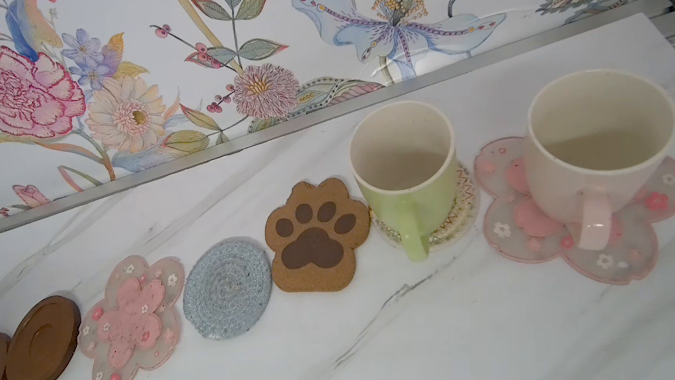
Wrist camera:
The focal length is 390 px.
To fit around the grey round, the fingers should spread 11 cm.
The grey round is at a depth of 43 cm.
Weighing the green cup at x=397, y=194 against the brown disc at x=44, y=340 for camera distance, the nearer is the green cup.
